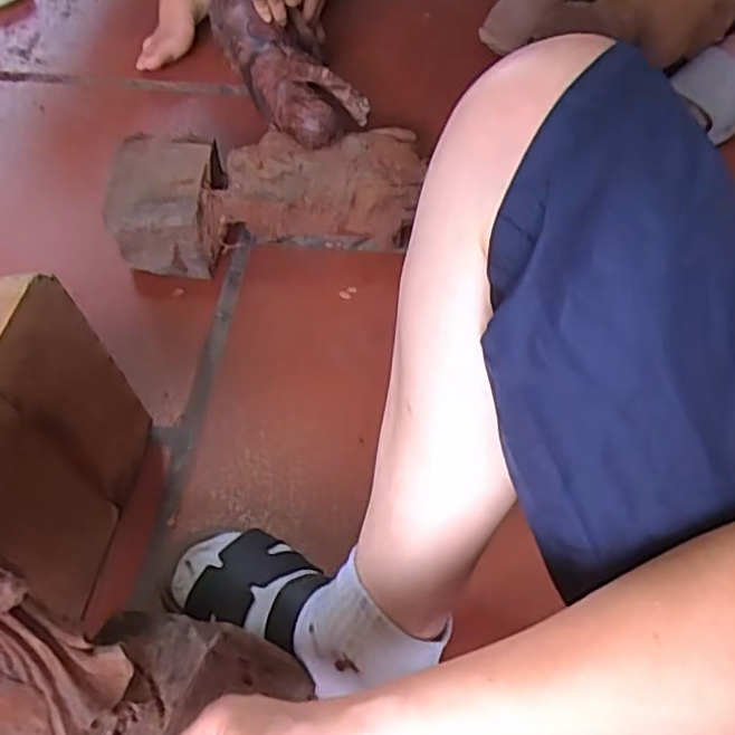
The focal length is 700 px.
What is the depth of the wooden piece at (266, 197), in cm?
75.0
